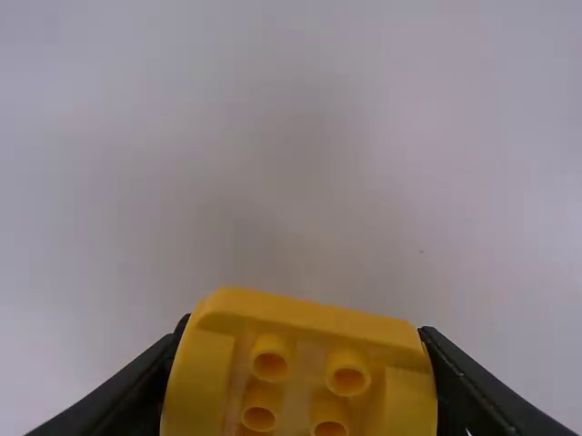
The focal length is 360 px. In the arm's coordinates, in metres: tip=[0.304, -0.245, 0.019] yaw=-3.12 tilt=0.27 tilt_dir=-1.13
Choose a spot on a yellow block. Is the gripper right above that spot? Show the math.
Yellow block: at (305, 313)
Going straight down, the gripper lands at: (300, 350)
Offset right in the picture ~ 0.002 m
Offset up in the picture ~ 0.016 m
Picture right, in the arm's axes = (cos(yaw), sin(yaw)) = (cos(-3.12), sin(-3.12)) = (-1.000, -0.022)
Picture up, in the arm's axes = (-sin(yaw), cos(yaw)) = (0.022, -1.000)
Move = offset right * picture right + offset up * picture up = 0.002 * (-1.000, -0.022) + 0.016 * (0.022, -1.000) = (-0.002, -0.016) m
Target = tip + move = (0.304, -0.245) + (-0.002, -0.016) = (0.302, -0.261) m
Length of the move = sqrt((-0.002)**2 + (-0.016)**2) = 0.016 m
Lined up (within 0.02 m)? 0.016 < 0.02, so yes
